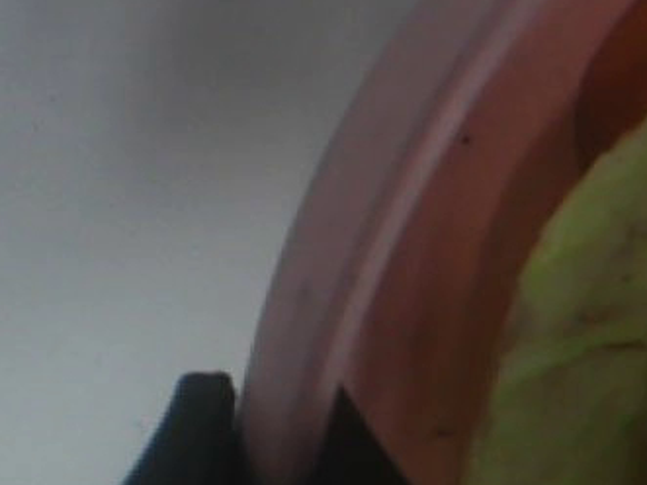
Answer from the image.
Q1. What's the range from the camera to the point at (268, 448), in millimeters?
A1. Looks like 99 millimeters.

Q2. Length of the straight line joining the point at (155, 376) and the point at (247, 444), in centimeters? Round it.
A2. Straight line: 16 centimeters.

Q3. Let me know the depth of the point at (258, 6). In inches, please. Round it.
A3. About 9 inches from the camera.

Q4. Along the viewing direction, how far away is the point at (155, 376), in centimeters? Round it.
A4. Somewhere near 25 centimeters.

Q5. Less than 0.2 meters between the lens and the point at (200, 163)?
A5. No.

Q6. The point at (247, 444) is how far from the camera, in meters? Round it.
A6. Maybe 0.10 meters.

